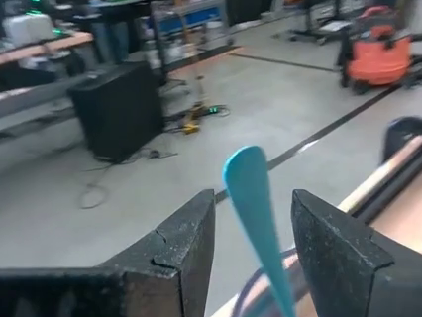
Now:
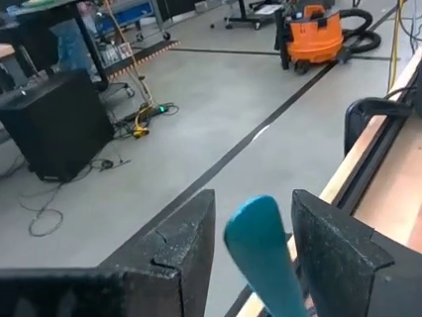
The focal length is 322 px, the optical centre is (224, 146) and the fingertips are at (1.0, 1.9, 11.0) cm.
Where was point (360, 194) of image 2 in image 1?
[382, 206]
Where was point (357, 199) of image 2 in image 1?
[377, 210]
